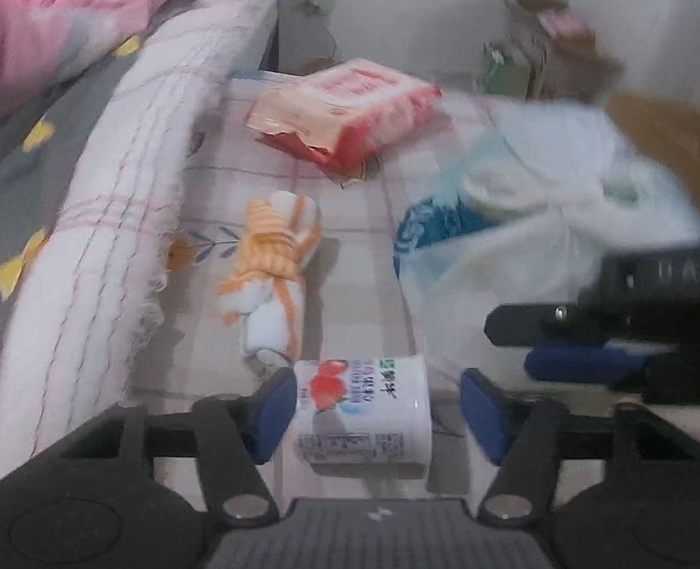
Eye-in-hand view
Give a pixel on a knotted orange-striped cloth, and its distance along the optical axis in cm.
(273,272), 26.1 centimeters

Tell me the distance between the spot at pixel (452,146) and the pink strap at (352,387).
I can't answer that: there isn't a pink strap in the photo.

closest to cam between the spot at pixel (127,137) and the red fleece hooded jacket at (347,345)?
I don't see any red fleece hooded jacket in this image.

